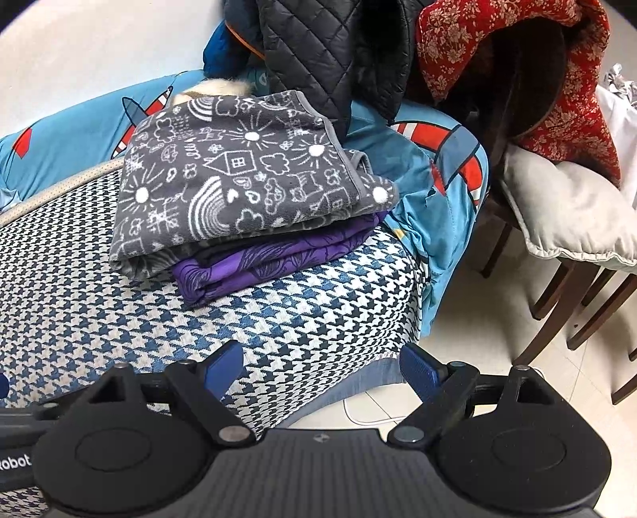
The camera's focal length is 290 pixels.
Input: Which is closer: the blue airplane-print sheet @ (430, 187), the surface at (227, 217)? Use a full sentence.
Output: Depth-wise, of the blue airplane-print sheet @ (430, 187) and the surface at (227, 217), the nearer is the surface at (227, 217).
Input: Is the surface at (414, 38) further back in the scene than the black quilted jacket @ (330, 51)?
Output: No
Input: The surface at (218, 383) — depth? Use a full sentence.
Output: In this image, the depth of the surface at (218, 383) is roughly 10 cm.
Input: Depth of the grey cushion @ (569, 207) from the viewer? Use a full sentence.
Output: Measured from the camera, the grey cushion @ (569, 207) is 31 cm away.
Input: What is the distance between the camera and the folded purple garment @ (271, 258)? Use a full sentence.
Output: The camera sees the folded purple garment @ (271, 258) at a depth of 28 cm.
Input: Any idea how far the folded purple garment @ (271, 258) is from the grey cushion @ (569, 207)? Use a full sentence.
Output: The distance separating the folded purple garment @ (271, 258) and the grey cushion @ (569, 207) is roughly 42 cm.
